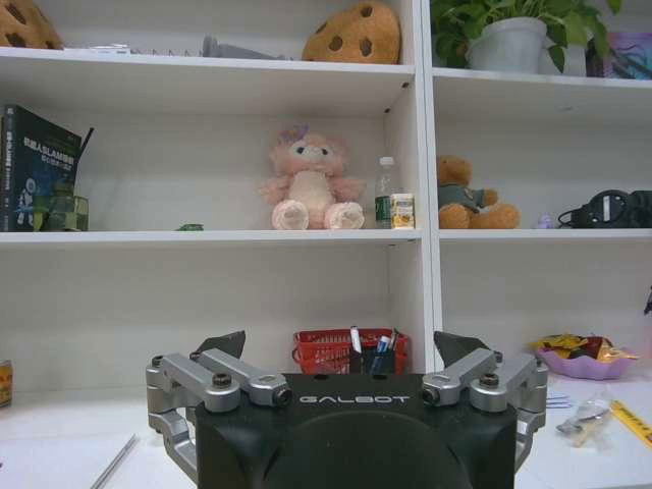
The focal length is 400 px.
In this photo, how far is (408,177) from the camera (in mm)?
887

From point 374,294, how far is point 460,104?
52.5cm

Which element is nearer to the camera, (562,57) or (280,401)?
(280,401)

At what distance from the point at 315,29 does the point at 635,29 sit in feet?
2.899

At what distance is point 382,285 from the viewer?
1.041 meters

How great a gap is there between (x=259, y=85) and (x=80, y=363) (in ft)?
2.508

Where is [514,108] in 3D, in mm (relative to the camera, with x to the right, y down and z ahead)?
(494, -356, 1013)

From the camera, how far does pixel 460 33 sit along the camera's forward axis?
0.956 metres

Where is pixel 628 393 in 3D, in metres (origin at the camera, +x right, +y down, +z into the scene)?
(0.640, 0.306, 0.826)

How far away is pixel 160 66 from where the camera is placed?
0.776 m

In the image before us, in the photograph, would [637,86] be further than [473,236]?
Yes

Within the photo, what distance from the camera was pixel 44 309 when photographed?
93.0cm

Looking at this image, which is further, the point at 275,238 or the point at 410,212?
the point at 410,212

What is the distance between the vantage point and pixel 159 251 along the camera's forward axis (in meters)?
0.972

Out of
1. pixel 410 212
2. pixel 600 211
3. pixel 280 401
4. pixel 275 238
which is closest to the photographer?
pixel 280 401

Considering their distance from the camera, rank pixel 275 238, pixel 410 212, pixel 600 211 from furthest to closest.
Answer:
pixel 600 211, pixel 410 212, pixel 275 238

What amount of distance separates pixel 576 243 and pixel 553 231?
1.157ft

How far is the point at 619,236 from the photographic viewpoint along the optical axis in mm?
876

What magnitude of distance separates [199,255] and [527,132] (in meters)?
0.961

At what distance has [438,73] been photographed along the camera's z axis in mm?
845

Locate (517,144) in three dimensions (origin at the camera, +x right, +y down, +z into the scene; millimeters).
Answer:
(551, -291, 1118)

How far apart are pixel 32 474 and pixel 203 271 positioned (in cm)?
53.2

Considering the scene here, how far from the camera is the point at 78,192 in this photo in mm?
958
